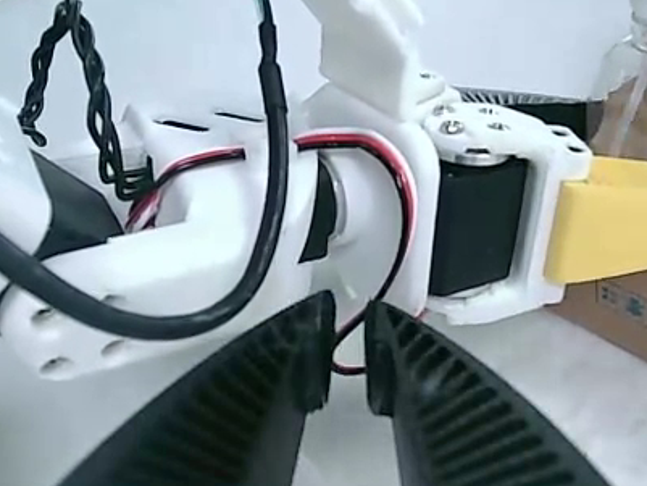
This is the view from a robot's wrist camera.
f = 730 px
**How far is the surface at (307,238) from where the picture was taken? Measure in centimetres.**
15.8 cm

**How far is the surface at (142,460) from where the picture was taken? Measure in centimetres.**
9.5 cm

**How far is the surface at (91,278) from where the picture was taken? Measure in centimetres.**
12.7 cm

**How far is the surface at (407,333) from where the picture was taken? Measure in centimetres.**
12.6 cm

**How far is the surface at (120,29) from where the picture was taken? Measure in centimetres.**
52.0 cm

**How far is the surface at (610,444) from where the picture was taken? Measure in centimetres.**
22.3 cm

